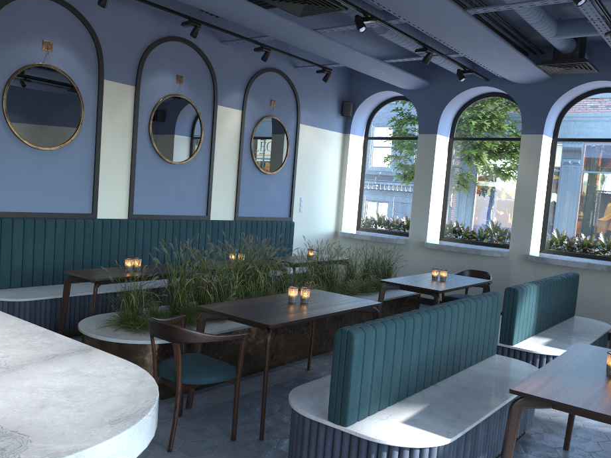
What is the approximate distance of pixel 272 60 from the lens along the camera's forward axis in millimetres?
8583

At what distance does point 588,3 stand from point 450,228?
15.7 ft

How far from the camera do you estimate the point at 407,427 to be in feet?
10.0

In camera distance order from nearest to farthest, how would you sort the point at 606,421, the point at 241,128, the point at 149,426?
the point at 149,426, the point at 606,421, the point at 241,128

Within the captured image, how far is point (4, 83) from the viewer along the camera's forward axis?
5.60 m

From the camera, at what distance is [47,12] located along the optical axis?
587 centimetres

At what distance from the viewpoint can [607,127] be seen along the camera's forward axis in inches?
324

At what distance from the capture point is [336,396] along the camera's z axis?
3.01m

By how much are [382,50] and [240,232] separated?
11.9 feet

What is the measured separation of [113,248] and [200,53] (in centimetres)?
272

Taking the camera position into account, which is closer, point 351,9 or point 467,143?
point 351,9

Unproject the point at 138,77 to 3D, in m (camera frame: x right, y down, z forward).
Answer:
(-1.92, -1.74, 6.76)

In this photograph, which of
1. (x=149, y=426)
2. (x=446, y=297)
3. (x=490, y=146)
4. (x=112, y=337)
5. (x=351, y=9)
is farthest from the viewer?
(x=490, y=146)

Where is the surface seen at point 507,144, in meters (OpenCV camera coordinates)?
(3.09, -1.30, 9.06)

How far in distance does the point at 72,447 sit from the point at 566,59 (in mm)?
7584

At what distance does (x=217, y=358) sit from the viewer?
15.6 feet

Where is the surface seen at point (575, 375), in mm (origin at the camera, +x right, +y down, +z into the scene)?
(1460, 793, 3189)

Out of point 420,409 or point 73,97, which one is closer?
point 420,409

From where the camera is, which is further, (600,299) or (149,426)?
(600,299)

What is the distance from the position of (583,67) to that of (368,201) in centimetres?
419

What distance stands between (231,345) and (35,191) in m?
2.75

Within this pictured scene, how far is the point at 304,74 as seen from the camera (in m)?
9.21

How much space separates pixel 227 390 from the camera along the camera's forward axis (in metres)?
4.68
